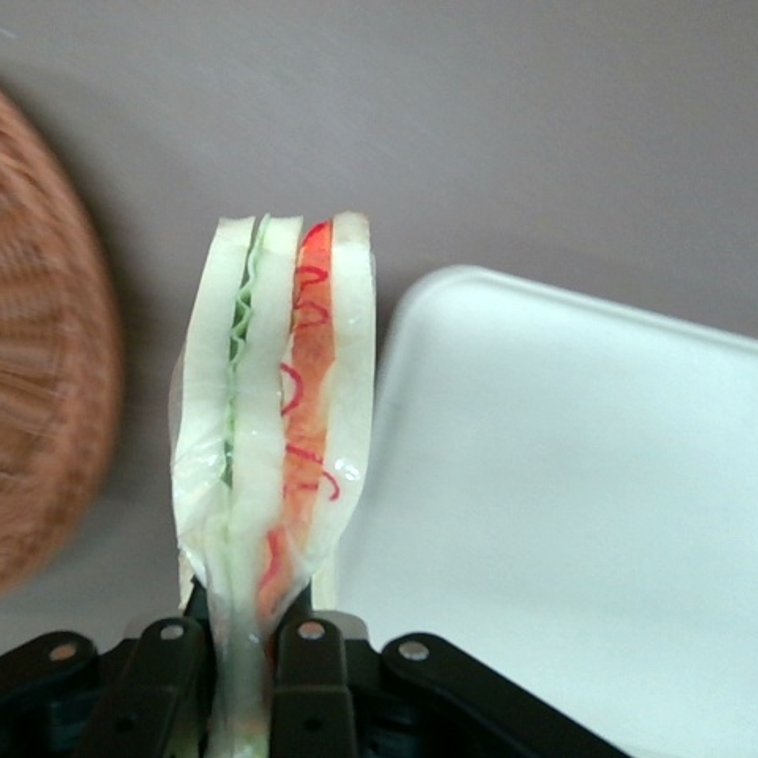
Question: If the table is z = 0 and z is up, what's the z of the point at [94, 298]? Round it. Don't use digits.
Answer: Six centimetres.

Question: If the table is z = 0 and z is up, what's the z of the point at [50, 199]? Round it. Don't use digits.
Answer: Six centimetres.

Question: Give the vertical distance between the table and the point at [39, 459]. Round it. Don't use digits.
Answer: Two centimetres.

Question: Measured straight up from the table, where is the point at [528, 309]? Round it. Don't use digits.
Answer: Zero centimetres.

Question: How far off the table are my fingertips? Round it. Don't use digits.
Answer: Sixteen centimetres.

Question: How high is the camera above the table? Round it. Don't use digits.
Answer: Thirty centimetres.

